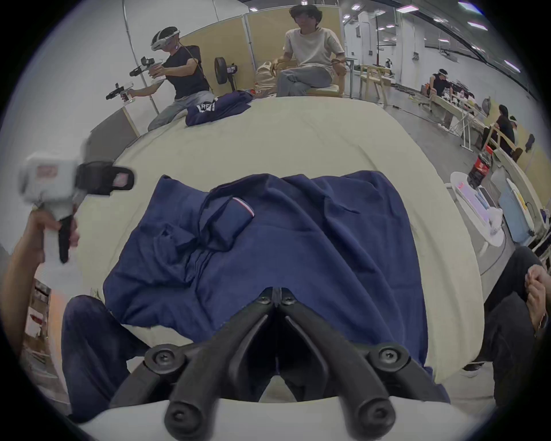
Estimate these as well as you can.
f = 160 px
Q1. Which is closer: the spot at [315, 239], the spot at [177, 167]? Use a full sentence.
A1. Looking at the spot at [315, 239] and the spot at [177, 167], the camera sits closer to the spot at [315, 239].

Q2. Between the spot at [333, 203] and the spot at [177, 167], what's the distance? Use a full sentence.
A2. Going straight from the spot at [333, 203] to the spot at [177, 167] covers 481 millimeters.

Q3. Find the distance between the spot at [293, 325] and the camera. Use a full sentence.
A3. The depth at the spot at [293, 325] is 69 millimeters.

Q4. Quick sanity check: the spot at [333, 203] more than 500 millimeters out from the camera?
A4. No.

